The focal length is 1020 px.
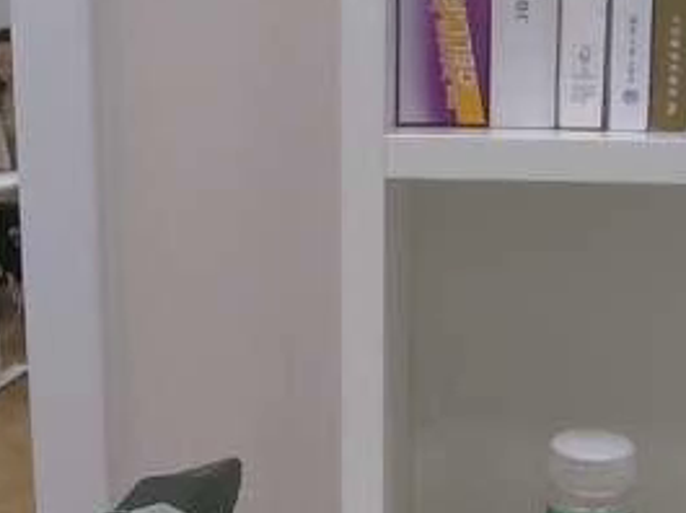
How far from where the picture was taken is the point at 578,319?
0.657 metres

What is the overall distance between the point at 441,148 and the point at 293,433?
0.345 meters

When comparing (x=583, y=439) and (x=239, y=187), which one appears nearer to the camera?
(x=583, y=439)

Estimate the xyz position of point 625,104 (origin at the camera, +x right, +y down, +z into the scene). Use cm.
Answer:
(12.7, -6.8, 45.0)

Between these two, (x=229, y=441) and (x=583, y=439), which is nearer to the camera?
(x=583, y=439)

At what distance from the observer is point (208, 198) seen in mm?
680

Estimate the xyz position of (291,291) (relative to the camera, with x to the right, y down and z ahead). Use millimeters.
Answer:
(-33, 23, 685)

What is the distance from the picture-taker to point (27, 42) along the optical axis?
2.204 ft

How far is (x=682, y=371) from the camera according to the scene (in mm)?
655

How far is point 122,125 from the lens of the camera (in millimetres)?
678

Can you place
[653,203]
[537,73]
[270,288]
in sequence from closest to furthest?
[537,73]
[653,203]
[270,288]

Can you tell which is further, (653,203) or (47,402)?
(47,402)

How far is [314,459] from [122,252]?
191mm

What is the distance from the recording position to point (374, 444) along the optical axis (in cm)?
43.6

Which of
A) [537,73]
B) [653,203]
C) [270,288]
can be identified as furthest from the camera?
[270,288]

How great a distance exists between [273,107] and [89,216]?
14.1cm

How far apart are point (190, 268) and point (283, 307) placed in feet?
0.221

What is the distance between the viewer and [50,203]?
0.685 m

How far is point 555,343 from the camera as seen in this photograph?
0.662m

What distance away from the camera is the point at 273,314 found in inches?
27.15

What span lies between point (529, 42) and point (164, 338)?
35.5 cm

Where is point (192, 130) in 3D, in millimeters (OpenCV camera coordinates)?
(-97, -82, 673)

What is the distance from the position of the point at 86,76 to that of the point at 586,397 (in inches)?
15.21
